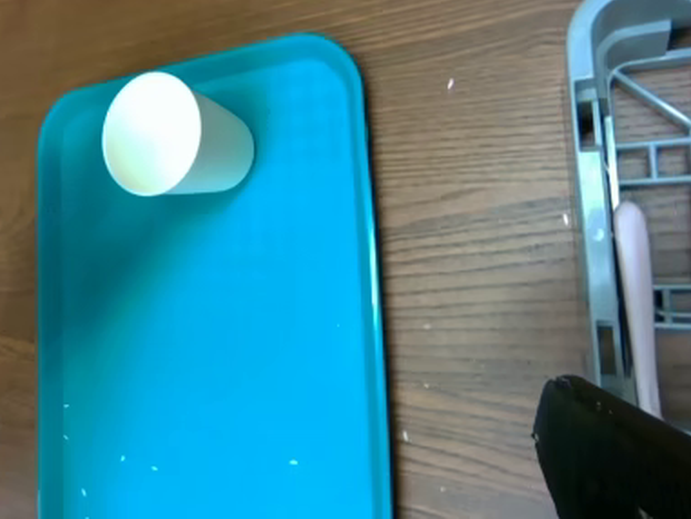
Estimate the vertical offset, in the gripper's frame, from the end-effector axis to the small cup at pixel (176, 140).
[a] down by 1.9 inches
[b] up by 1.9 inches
[a] down by 1.9 inches
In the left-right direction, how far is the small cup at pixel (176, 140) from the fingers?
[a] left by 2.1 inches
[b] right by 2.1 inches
[a] left by 2.1 inches
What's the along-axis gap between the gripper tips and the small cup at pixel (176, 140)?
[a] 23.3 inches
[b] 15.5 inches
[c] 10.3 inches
[c] 10.3 inches
